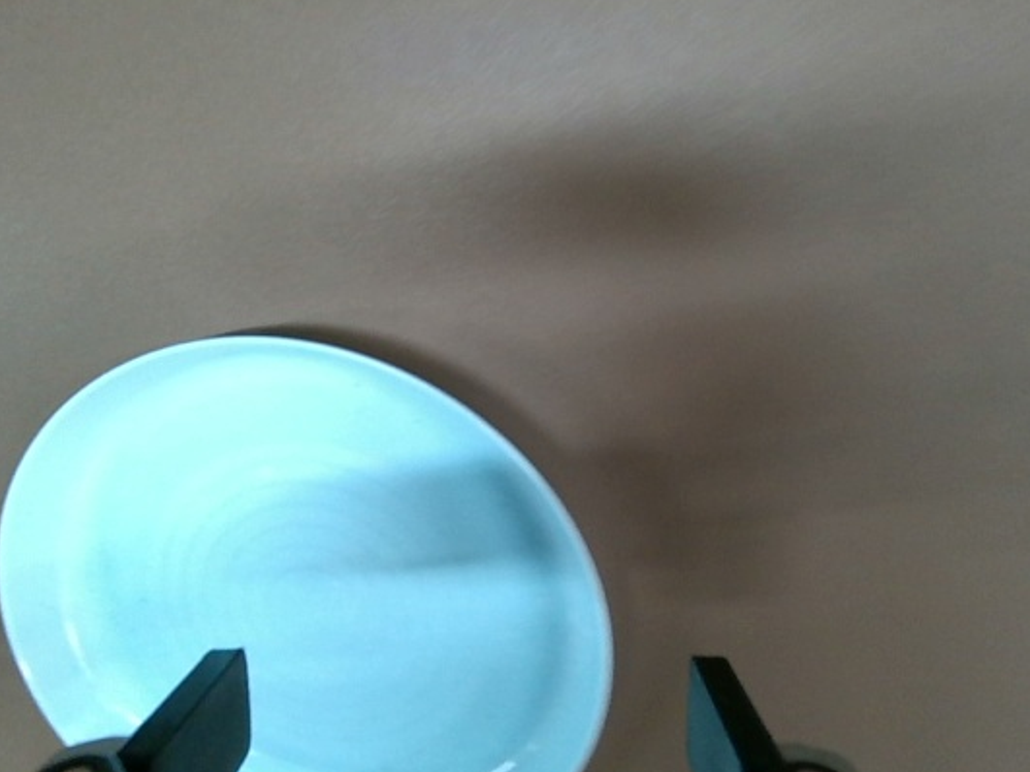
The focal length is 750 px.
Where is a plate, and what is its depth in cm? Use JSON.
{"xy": [272, 495], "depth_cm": 22.2}
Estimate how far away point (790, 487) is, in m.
0.21
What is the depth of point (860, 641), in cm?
21.8
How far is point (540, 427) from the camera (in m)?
0.21
